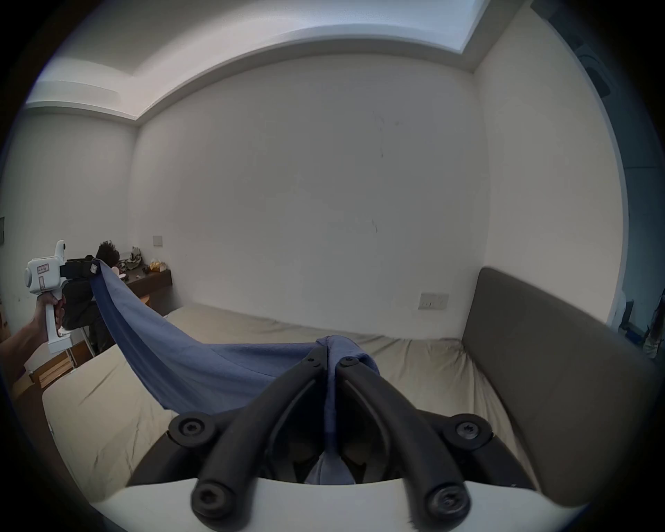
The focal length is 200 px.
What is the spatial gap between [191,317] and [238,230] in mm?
686

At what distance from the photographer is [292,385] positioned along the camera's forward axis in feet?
0.229

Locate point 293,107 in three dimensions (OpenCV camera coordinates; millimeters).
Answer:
(-235, -959, 922)

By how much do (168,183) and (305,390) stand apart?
6.137ft

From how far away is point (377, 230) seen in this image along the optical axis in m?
1.005

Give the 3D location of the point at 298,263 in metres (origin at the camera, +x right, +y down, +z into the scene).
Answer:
(-0.196, -0.016, 1.108)

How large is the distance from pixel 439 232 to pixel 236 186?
1227mm

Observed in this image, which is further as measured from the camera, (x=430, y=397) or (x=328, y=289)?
(x=328, y=289)

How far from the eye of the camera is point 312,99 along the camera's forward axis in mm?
897

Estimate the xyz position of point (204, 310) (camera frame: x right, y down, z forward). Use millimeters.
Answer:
(-931, 323, 1214)

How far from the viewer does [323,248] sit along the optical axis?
3.508ft

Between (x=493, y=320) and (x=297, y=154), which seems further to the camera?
(x=297, y=154)

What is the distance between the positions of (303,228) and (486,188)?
108.9 centimetres

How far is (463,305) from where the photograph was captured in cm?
100.1

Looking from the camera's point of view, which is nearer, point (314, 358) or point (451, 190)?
point (314, 358)

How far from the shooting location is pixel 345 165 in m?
0.958

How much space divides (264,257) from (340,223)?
493 mm

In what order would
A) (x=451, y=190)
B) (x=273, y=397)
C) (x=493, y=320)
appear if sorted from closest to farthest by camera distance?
(x=273, y=397) → (x=493, y=320) → (x=451, y=190)

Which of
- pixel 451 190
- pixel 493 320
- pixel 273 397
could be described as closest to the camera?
pixel 273 397

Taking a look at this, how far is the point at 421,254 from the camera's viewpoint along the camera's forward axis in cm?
99.2

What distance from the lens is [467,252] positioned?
0.941 meters

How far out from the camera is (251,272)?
1.169 meters

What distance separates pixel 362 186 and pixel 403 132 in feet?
1.312
